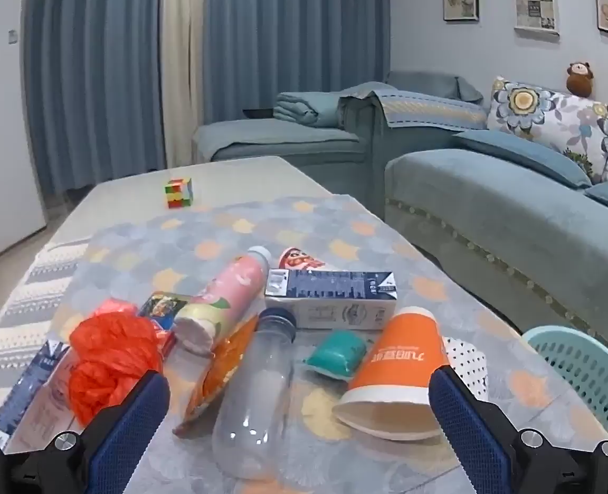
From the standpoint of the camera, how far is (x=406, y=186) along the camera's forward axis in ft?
4.082

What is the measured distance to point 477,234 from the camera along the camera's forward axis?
943 millimetres

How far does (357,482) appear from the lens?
186 millimetres

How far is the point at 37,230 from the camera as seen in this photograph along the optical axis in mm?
1575

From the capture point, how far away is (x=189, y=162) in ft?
7.059

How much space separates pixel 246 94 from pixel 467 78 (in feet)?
4.952

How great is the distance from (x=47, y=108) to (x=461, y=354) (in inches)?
97.85

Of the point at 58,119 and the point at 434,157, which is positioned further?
the point at 58,119

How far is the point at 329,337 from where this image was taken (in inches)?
11.69

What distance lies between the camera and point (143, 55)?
5.602 feet

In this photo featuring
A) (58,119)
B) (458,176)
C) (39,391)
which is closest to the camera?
(39,391)

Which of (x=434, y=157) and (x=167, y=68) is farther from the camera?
(x=167, y=68)

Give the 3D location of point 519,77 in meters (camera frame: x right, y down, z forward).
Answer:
(1.218, -1.010, 1.377)

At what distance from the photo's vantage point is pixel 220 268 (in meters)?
0.454

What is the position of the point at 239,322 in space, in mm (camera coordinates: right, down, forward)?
(-71, 83, 349)

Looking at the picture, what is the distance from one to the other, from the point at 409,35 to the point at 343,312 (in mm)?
2615

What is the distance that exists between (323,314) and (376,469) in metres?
0.164

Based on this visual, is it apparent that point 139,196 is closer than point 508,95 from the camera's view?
Yes

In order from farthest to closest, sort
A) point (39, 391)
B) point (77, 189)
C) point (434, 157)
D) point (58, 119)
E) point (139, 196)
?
point (77, 189) → point (58, 119) → point (434, 157) → point (139, 196) → point (39, 391)

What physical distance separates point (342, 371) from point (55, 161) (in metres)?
2.369

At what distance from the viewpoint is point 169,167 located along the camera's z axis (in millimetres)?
2107

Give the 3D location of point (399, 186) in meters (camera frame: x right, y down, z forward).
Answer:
(0.392, -0.256, 1.285)

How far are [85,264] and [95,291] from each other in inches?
4.45
